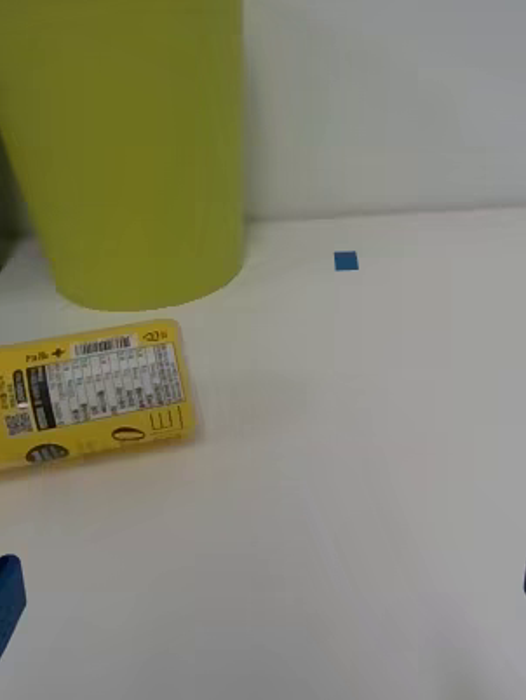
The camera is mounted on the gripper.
What's the camera depth reading for pixel 67,504? Measure in mm. Digits only. 338
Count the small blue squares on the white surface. one
At what distance from the camera does pixel 469,86 appear? Measure in mm. Digits only. 599
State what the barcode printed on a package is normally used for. scanning to identify the product
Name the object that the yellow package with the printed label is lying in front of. the green container
Camera distance of the spot at 28,401? Measure in mm. Digits only. 331
So how far away from us is the light green bin at 112,124 in this picture? Measure in mm. Digits only. 434
